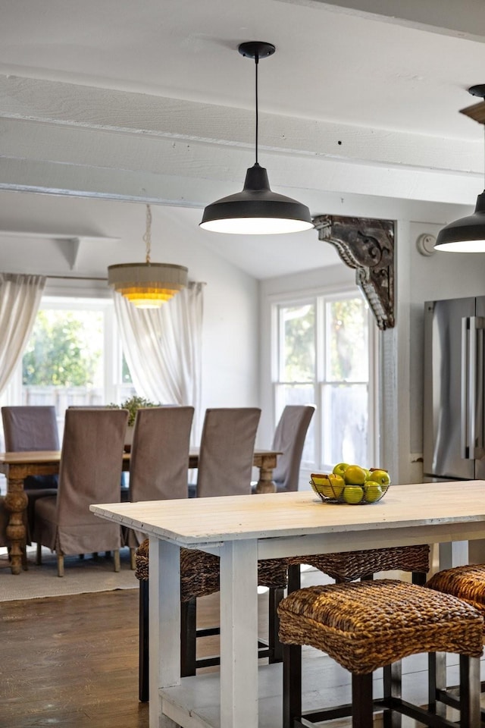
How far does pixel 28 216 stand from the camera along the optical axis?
314 inches

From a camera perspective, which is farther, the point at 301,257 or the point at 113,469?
the point at 301,257

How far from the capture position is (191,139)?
4.21m

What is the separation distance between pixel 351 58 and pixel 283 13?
0.52m

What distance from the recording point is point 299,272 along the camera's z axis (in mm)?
8578

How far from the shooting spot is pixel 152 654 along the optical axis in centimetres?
288

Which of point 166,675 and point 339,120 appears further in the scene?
point 339,120

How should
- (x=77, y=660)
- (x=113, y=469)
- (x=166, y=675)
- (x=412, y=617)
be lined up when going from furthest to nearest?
(x=113, y=469)
(x=77, y=660)
(x=166, y=675)
(x=412, y=617)

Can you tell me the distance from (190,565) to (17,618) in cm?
176

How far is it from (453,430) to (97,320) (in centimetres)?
420

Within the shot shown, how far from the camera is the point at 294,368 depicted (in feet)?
29.0

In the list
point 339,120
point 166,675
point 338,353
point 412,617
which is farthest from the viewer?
point 338,353

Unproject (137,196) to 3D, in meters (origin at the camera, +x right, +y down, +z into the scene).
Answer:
(-0.64, -1.03, 5.34)

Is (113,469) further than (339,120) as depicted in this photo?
Yes

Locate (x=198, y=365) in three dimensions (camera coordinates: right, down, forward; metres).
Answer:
(-0.44, 0.02, 8.84)

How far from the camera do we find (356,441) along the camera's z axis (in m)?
7.86

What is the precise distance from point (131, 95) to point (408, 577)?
3.19 meters

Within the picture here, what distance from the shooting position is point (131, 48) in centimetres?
339

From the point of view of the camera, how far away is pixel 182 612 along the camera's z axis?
3.14 meters

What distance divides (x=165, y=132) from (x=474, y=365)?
8.51 ft

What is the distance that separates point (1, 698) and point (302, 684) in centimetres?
114

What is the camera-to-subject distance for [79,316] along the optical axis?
342 inches

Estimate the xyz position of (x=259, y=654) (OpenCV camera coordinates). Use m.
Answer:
(0.07, 1.12, 3.37)
